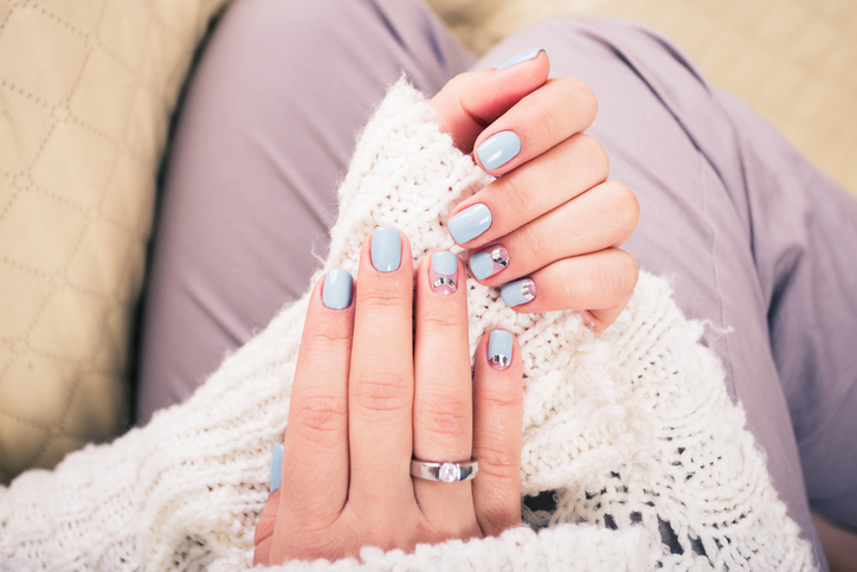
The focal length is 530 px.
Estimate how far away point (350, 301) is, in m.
0.166
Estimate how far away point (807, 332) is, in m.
0.237
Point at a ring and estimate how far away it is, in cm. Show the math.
Position in the image: (444, 470)
Endpoints: (411, 470), (478, 471)
Apparent span = √((478 − 411)² + (471 − 470)²) = 67 px
Physical span ≈ 2.0 cm
Depth = focal length × physical span / apparent span = 530 × 2.0 / 67 = 15.8 cm
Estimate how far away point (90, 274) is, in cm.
20.8
